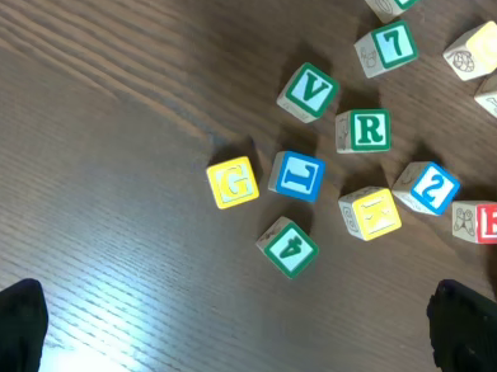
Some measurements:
Q: Give the lateral move that would center the gripper on the blue-edged block @ (x=298, y=172).
A: It comes to 4.5 centimetres to the right.
Q: What is the Euclidean distance from the gripper fingertips to the yellow cube @ (x=233, y=182)?
A: 19.0 centimetres, roughly.
Q: What forward distance along the approach axis separates the fingertips from the blue-edged block @ (x=298, y=172)?
A: Close to 18.5 centimetres.
